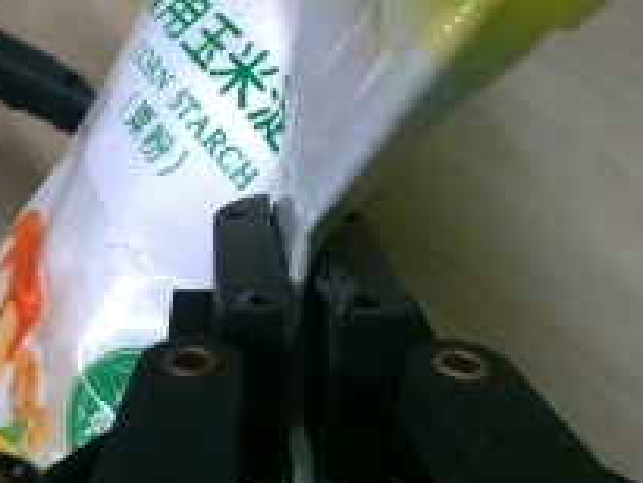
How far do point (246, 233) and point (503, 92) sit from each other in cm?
13.4

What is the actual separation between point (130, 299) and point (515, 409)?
0.206 feet

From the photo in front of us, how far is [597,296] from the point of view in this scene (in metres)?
0.179

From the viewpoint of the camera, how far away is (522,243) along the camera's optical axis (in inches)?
7.38

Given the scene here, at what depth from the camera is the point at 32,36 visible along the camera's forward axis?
0.262 metres

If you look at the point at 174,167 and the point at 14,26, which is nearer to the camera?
the point at 174,167

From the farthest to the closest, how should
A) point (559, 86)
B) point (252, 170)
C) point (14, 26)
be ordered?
1. point (14, 26)
2. point (559, 86)
3. point (252, 170)

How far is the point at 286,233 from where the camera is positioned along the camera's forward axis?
0.090 metres

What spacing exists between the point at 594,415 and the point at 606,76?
0.090 m

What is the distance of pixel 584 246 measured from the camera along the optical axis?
18.3 centimetres

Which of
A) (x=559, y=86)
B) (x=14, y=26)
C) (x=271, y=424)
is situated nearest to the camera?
(x=271, y=424)

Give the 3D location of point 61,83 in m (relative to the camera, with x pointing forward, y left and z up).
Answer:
(0.175, 0.071, 0.043)

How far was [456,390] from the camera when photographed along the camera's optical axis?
6.9 cm

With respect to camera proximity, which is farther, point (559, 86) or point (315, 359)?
point (559, 86)

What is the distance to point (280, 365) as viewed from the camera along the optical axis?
76 mm

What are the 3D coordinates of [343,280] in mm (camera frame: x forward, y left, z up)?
(82, -2, -5)

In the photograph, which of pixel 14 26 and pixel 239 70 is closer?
pixel 239 70

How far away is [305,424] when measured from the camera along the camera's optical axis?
8.4 centimetres

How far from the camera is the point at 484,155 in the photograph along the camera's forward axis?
198 millimetres

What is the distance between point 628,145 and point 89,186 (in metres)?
0.138

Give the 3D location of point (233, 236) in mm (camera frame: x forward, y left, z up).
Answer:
(89, 12, 1)
